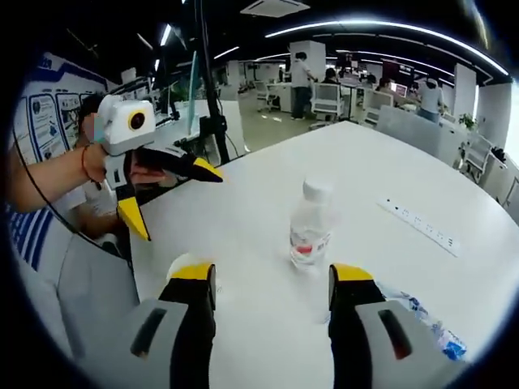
(1) In the real world, how wide is the cap at pixel (316, 188)? Report lengths in cm. Roughly is fine.
Solution: The cap at pixel (316, 188): about 3 cm.
(2) Distance, the cap at pixel (316, 188) to the bottle at pixel (312, 218)? Report lengths in cm. Roughly is fine.
Solution: Straight line: 4 cm.
